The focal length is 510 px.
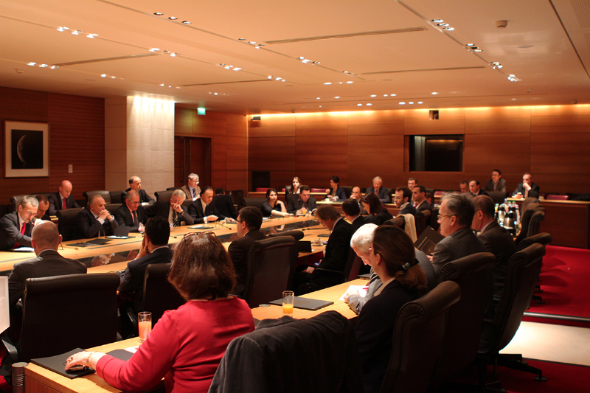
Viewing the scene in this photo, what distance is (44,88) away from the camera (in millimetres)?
10250

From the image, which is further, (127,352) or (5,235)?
(5,235)

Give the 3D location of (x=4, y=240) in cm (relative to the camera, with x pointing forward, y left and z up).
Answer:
(519, 295, -44)

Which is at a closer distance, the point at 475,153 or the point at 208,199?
the point at 208,199

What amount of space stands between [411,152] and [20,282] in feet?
40.9

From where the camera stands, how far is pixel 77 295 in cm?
305

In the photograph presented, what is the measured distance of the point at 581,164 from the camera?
12.6 meters

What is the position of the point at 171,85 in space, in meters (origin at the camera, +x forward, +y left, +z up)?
(9.67, 2.34, 2.11)

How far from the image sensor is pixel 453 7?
4570 mm

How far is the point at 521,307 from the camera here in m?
3.60

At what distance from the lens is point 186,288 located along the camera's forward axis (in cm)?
200

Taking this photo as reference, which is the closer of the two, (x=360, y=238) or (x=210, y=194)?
(x=360, y=238)

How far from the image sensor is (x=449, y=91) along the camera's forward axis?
33.2 feet

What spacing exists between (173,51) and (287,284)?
3.61 m

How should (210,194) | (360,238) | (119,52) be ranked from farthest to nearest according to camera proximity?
(210,194), (119,52), (360,238)

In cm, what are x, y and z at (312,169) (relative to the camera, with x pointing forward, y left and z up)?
(1577, -54, 84)

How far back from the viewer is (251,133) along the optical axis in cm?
1655

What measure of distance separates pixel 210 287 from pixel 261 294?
233 centimetres

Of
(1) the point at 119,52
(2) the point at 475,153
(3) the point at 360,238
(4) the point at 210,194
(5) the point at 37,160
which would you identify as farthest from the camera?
(2) the point at 475,153

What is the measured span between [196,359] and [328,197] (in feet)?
34.7

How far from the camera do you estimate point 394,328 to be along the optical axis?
83.7 inches

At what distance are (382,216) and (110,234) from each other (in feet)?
11.8

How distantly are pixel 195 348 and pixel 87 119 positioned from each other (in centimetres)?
1093
